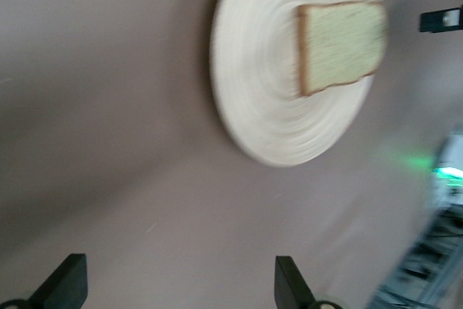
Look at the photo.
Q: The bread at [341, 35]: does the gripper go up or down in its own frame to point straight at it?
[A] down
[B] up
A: [B] up
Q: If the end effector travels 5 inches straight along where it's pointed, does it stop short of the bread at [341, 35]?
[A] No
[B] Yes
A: [B] Yes
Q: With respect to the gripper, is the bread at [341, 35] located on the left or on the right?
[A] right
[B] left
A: [A] right
